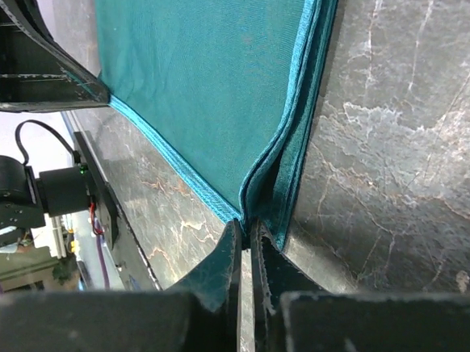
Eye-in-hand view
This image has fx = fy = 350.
How far would the fingers have to move in a straight line to touch the cloth @ x=211, y=57?
1. 13 centimeters
2. 9 centimeters
2
